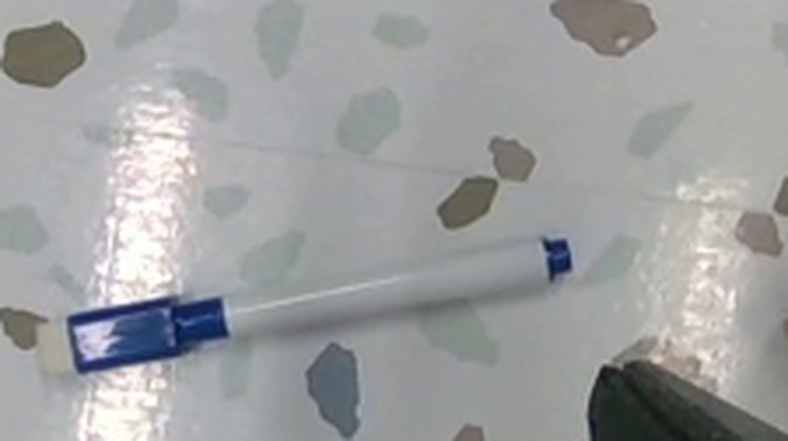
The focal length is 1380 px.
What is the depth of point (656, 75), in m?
0.282
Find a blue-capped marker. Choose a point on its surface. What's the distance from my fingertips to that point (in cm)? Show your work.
Where the fingertips would meet: pixel (189, 397), depth ≈ 14.9 cm
Blue-capped marker: pixel (124, 334), depth ≈ 29.2 cm
Ahead = object depth − fingertip depth = 29.2 − 14.9 = 14.3 cm
Right of the fingertips ≈ -1.5 cm
Down from the fingertips ≈ 0.4 cm
Straight-line distance = √(ahead² + right² + down²) = √(14.3² + (-1.5)² + 0.4²) = 14.4 cm
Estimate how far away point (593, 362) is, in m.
0.283
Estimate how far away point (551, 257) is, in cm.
28.1
